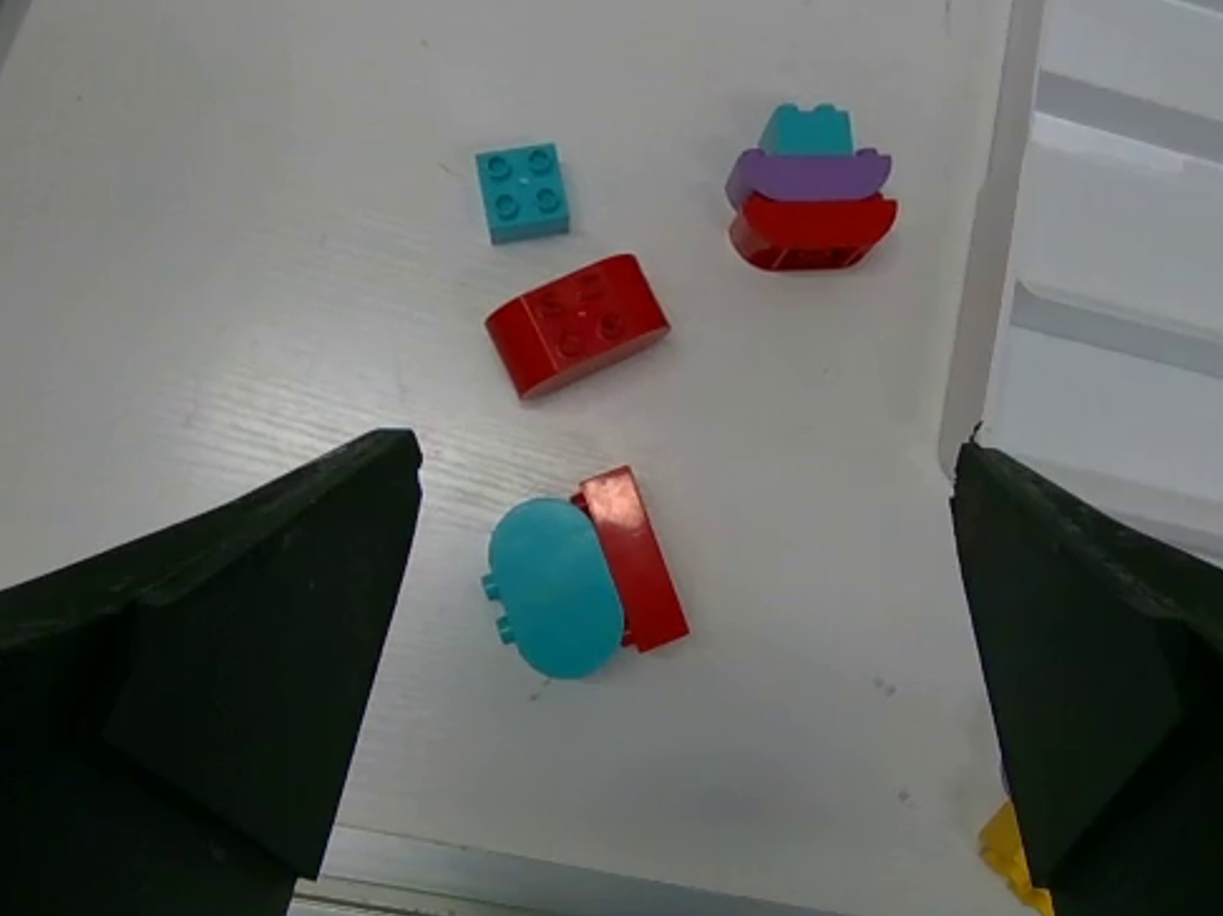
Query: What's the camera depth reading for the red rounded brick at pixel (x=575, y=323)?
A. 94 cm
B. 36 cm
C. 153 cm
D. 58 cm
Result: B. 36 cm
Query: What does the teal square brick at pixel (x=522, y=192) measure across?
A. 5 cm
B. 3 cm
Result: B. 3 cm
